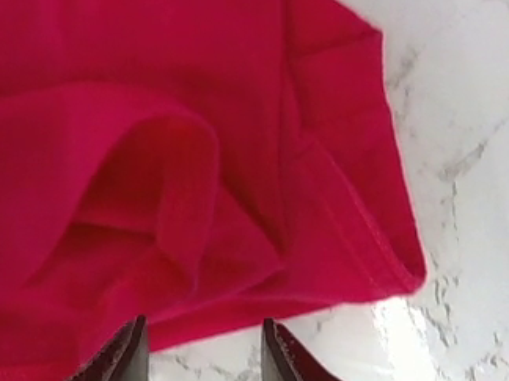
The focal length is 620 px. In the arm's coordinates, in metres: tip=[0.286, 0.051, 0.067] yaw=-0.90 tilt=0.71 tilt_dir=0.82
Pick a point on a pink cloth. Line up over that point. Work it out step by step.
Pink cloth: pixel (30, 110)
Going straight down, the gripper lands at: (216, 309)
Error right in the picture ≈ -0.056 m
Error up in the picture ≈ 0.058 m
Picture right, in the arm's axes = (cos(yaw), sin(yaw)) = (cos(-0.90), sin(-0.90)) = (0.622, -0.783)
Picture up, in the arm's axes = (-sin(yaw), cos(yaw)) = (0.783, 0.622)
Move = error right · picture right + error up · picture up = -0.056 · (0.622, -0.783) + 0.058 · (0.783, 0.622) = (0.011, 0.080) m
Goal = tip + move = (0.286, 0.051) + (0.011, 0.080) = (0.297, 0.131) m
Distance to move = √(0.011² + 0.080²) = 0.081 m
Already lined up (within 0.02 m)? 0.081 ≥ 0.02, so no
